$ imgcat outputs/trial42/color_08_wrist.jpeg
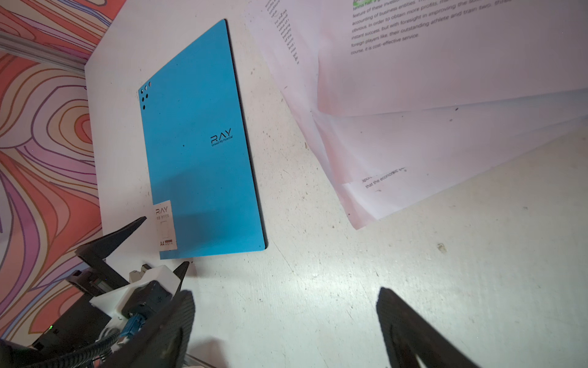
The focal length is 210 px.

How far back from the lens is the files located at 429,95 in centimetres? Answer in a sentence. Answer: The distance from the camera to the files located at 429,95 is 17.1 cm.
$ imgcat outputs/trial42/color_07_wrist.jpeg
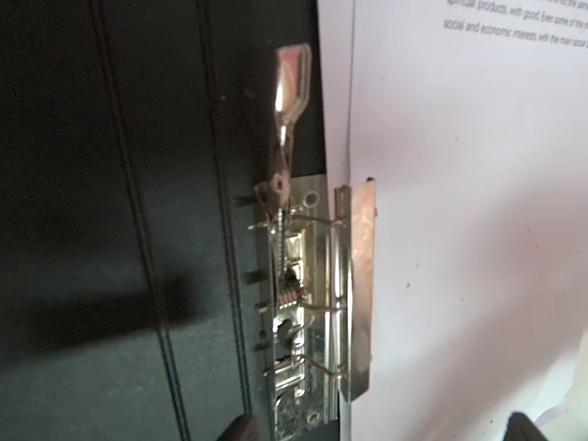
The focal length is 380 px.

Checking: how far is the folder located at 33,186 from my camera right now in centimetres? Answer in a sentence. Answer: From the lens, the folder located at 33,186 is about 9.1 cm away.
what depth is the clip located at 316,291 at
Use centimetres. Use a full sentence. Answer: The distance between the camera and the clip located at 316,291 comes out to 12.5 cm.
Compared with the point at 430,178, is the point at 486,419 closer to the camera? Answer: No.
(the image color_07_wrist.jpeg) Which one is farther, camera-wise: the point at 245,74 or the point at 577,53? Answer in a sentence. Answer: When the point at 245,74 and the point at 577,53 are compared by camera distance, the farther is the point at 577,53.
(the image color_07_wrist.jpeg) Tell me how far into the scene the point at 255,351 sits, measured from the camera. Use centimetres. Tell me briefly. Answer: The point at 255,351 is at a depth of 12.9 cm.
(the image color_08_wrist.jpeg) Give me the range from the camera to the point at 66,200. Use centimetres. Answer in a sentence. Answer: The point at 66,200 has a depth from the camera of 59.2 cm.
